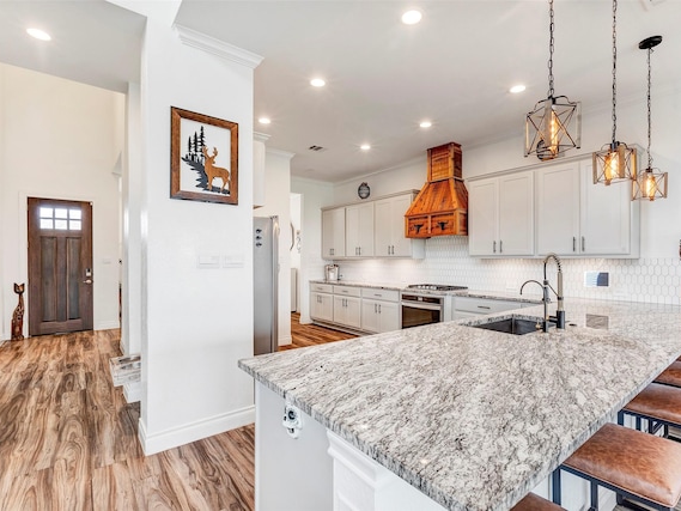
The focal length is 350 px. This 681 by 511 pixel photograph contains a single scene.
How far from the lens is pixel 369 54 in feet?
8.67

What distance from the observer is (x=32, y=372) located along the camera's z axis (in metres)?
3.82

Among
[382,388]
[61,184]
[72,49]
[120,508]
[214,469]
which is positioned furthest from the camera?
[61,184]

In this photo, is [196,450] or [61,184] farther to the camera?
[61,184]

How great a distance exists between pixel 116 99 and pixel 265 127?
10.1 ft

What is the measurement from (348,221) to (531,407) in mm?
5364

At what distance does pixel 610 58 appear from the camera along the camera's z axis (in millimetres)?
2656

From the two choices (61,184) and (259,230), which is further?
(61,184)

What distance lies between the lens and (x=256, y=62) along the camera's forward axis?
8.80ft

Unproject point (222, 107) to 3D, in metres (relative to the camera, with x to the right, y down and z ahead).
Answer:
(-0.85, -1.07, 2.56)

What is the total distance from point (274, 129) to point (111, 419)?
10.8ft

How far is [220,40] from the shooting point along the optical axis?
8.04ft

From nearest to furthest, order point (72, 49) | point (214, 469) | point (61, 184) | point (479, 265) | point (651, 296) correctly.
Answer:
point (214, 469) < point (72, 49) < point (651, 296) < point (479, 265) < point (61, 184)

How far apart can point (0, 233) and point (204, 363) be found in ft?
15.6

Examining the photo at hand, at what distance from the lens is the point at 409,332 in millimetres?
1928

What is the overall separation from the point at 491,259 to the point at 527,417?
12.7 ft

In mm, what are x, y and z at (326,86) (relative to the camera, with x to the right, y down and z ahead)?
(-128, -1506, 3165)

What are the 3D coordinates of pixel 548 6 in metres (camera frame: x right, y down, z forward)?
(1.25, -1.50, 2.12)

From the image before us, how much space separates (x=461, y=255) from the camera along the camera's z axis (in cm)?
487

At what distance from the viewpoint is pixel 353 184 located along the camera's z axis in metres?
6.59

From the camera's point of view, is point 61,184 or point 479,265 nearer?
point 479,265

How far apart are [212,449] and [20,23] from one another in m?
3.04

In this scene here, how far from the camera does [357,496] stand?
841mm
